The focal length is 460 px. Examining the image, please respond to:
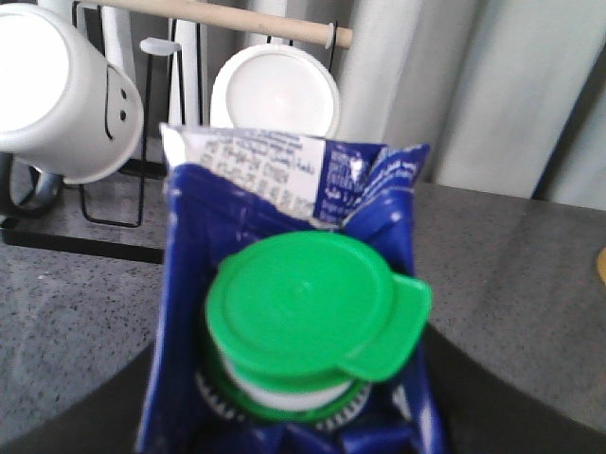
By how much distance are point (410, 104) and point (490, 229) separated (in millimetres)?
153

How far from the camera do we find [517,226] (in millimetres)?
484

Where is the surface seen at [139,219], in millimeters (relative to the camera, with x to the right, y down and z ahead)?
(-137, 11, 389)

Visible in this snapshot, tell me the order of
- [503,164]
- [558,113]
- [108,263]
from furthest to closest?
1. [503,164]
2. [558,113]
3. [108,263]

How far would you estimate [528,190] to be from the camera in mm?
534

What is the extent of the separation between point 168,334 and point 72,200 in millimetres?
376

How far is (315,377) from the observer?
6.8 centimetres

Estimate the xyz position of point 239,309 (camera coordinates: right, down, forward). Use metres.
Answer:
(-0.010, 0.016, 0.073)

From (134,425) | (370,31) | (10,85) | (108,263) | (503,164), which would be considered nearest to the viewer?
(134,425)

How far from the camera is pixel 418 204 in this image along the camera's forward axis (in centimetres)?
50.2

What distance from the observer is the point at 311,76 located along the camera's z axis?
0.274 meters

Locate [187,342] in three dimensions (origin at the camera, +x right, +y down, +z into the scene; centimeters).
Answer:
(-1.8, 2.1, 7.3)

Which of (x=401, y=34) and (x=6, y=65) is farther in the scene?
(x=401, y=34)

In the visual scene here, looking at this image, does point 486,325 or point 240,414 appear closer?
point 240,414

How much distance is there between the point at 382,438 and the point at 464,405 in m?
0.013

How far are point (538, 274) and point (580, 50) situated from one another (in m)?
0.226

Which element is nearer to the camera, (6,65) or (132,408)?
(132,408)

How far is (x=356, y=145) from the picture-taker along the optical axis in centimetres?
9.3

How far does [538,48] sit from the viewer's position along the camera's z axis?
466 mm

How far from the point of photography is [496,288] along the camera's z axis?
39.4 centimetres

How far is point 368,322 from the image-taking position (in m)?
0.070

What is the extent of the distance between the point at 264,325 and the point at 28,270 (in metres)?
0.321
